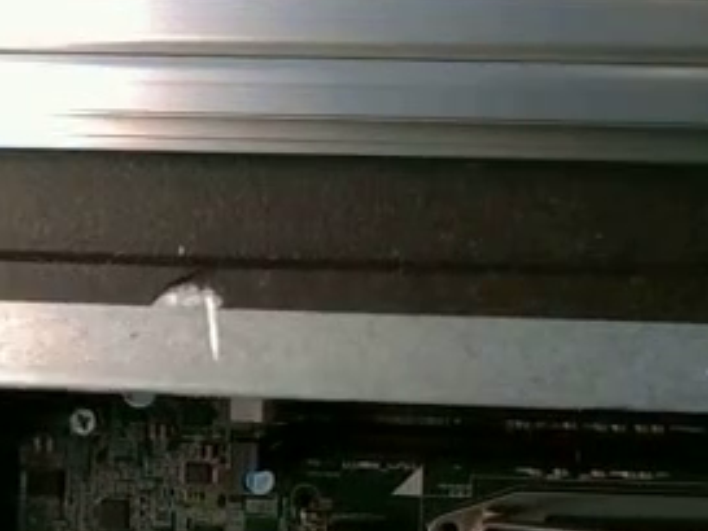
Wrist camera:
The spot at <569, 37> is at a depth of 25 cm.
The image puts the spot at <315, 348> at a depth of 8 cm.
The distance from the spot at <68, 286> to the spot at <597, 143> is 19 cm.
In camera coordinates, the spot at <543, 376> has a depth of 8 cm.
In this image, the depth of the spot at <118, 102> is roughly 27 cm.
